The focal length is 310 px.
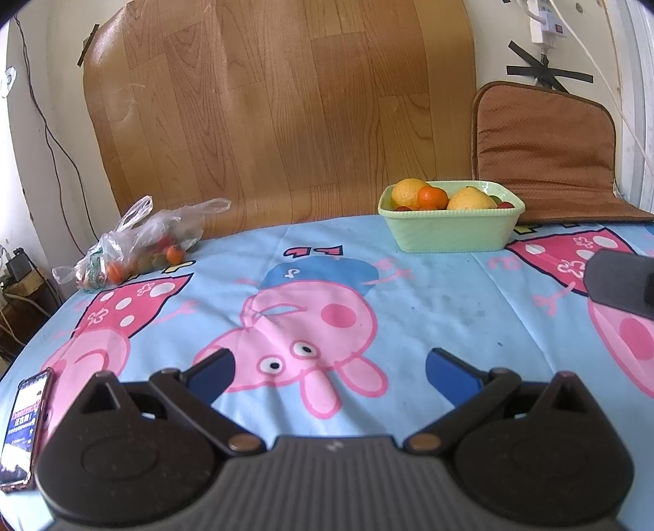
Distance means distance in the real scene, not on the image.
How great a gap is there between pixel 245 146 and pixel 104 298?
1.155ft

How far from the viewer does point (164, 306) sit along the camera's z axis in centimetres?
31.9

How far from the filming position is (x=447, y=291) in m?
0.265

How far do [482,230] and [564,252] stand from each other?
0.370 ft

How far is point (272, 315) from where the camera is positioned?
0.274 metres

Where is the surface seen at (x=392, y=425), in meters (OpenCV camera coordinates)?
(0.034, 0.085, 0.163)

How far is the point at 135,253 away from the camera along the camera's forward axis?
0.414 m

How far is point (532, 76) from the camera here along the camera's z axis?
1.233ft

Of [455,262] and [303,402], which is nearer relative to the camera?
[303,402]

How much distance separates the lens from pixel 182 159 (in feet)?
1.649

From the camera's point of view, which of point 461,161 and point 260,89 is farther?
point 461,161

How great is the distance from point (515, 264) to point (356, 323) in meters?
0.183

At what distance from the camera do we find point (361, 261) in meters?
0.344

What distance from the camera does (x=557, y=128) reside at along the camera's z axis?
1.326 feet

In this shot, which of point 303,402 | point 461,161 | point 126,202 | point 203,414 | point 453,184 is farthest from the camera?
point 126,202

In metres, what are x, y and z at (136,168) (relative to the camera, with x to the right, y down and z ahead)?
(-0.414, -0.235, 0.508)

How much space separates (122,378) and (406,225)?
0.322 metres

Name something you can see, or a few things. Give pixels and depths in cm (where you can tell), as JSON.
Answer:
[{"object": "blue cartoon pig tablecloth", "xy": [428, 294], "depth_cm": 26.7}, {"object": "wood-grain vinyl sheet", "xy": [278, 105], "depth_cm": 44.3}, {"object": "phone", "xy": [25, 425]}]
